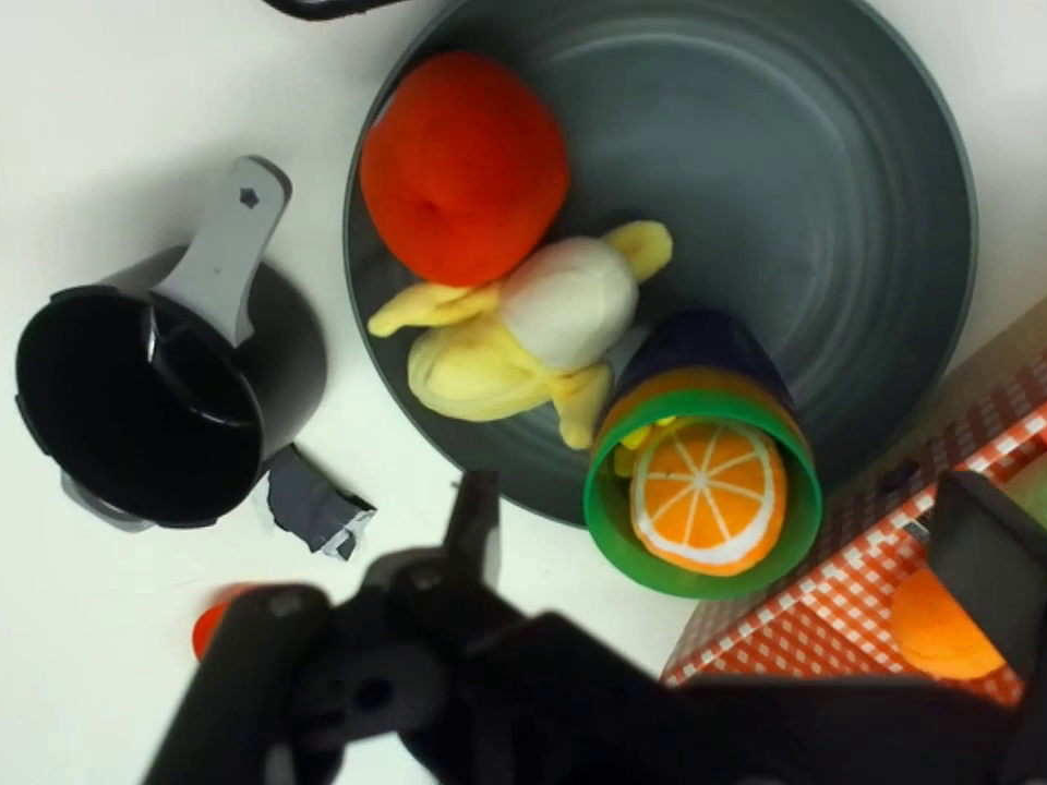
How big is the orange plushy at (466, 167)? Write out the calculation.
True size ≈ 7.7 cm
Opposite edges: (404, 264), (521, 83)
Apparent size = √((521 − 404)² + (264 − 83)²) = 216 px
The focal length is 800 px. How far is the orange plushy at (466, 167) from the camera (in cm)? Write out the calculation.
Depth = focal length × true size ÷ apparent size = 800 × 7.7 ÷ 216 = 28.5 cm
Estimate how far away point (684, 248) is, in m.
0.345
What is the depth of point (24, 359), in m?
0.343
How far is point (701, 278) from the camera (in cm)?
35.0
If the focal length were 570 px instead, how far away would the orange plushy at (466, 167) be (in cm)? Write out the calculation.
Depth = focal length × true size ÷ apparent size = 570 × 7.7 ÷ 216 = 20.3 cm
